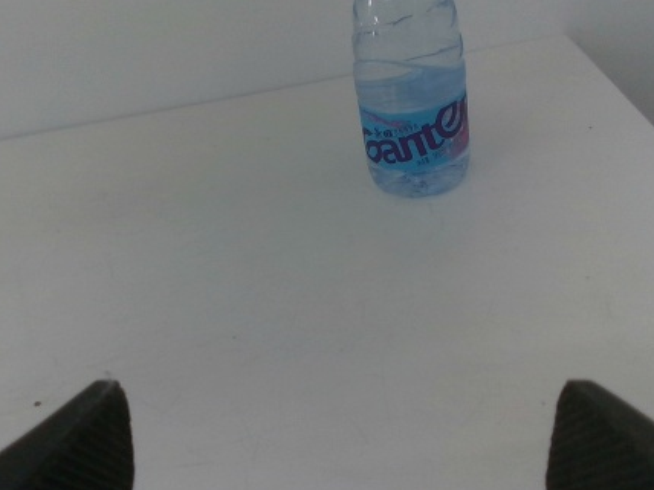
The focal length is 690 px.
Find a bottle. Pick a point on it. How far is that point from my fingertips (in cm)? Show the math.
Where the fingertips would meet: at (343, 432), depth ~ 11.9 cm
Bottle: at (407, 43), depth ~ 37.5 cm
Forward = object depth - fingertip depth = 37.5 - 11.9 = 25.6 cm
Right of the fingertips ~ 4.9 cm
Down from the fingertips ~ -14.2 cm
Total distance = sqrt(forward**2 + right**2 + down**2) = sqrt(25.6**2 + 4.9**2 + (-14.2)**2) = 29.7 cm
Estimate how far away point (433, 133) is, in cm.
39.9
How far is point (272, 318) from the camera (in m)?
0.369
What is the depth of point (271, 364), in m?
0.342
